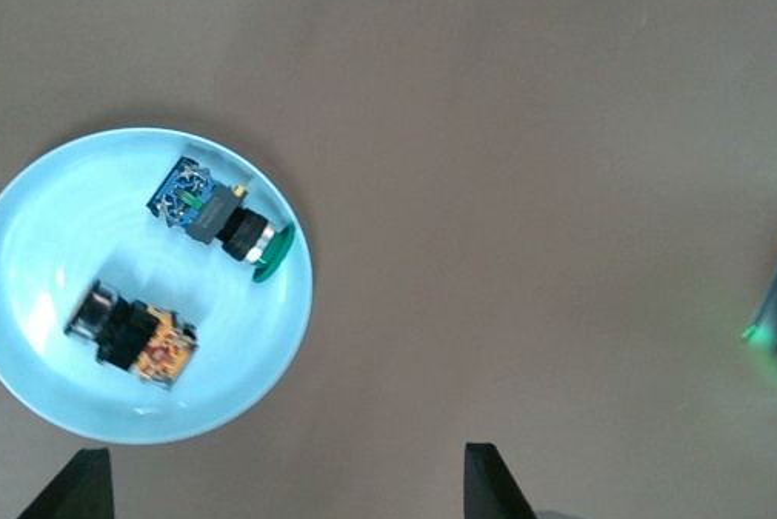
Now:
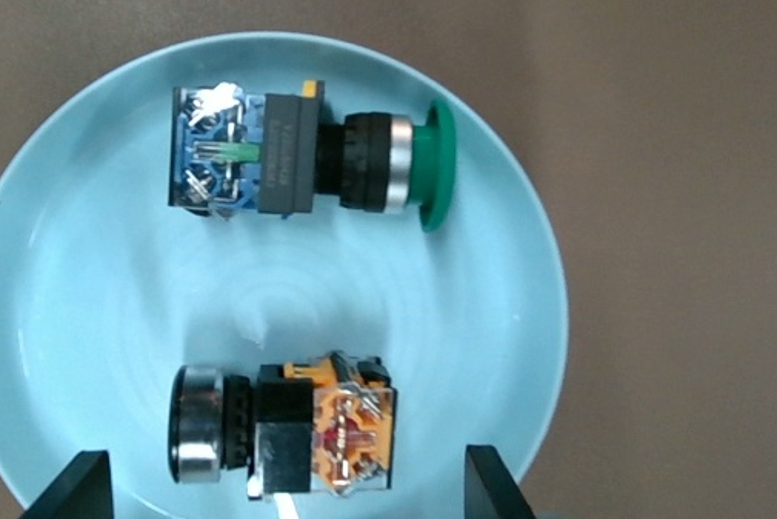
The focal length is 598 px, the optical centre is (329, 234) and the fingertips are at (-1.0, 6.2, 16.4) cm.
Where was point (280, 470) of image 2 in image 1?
[121, 354]
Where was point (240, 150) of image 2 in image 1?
[193, 200]
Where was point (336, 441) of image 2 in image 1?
[155, 354]
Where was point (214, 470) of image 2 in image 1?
[88, 340]
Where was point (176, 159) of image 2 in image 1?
[162, 188]
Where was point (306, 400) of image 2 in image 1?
[152, 327]
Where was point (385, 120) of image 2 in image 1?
[264, 223]
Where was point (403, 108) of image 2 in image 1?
[274, 219]
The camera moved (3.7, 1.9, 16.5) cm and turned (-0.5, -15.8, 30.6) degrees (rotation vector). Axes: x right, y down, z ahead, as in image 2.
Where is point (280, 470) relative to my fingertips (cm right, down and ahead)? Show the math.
In image 1: (121, 354)
Lens distortion: small
With the camera's turn undone = (121, 354) rotated by (0.5, 15.8, -30.6) degrees = (370, 388)
Parallax in x = 370 - 280 = 90 px
Pixels from centre = 370 - 329 = 41 px
Depth = (focal length · move right - pixels from centre · move ahead) / parallax = (598 · 3.7 - 41 · 16.5) / 90 = (2212.6 - 676.5) / 90 = 1536.1 / 90 = 17.1 cm
Right of the camera = (x - centre x) · depth / focal length = (280 - 329) · 17.1 / 598 = -1.4 cm
Down from the camera = (y - centre y) · depth / focal length = (470 - 234) · 17.1 / 598 = 6.7 cm
From the fingertips = (right, down, depth) - fingertips = (-1.4, 6.7, 17.1) - (-1.0, 6.2, 16.4) = (-0.4, 0.5, 0.7) cm
Would closing now pinch that exact spot? maybe
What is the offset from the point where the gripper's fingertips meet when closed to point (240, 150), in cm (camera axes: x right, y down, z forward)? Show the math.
In image 1: (193, 200)
Lens distortion: small
With the camera's turn undone = (193, 200) rotated by (0.5, 15.8, -30.6) degrees = (353, 225)
Parallax in x = 353 - 240 = 113 px
Pixels from centre = 353 - 329 = 24 px
Depth = (focal length · move right - pixels from centre · move ahead) / parallax = (598 · 3.7 - 24 · 16.5) / 113 = (2212.6 - 396) / 113 = 1816.6 / 113 = 16.1 cm
Right of the camera = (x - centre x) · depth / focal length = (240 - 329) · 16.1 / 598 = -2.4 cm
Down from the camera = (y - centre y) · depth / focal length = (150 - 234) · 16.1 / 598 = -2.3 cm
From the fingertips = (right, down, depth) - fingertips = (-2.4, -2.3, 16.1) - (-1.0, 6.2, 16.4) = (-1.4, -8.5, -0.3) cm
Would closing now pinch that exact spot? no
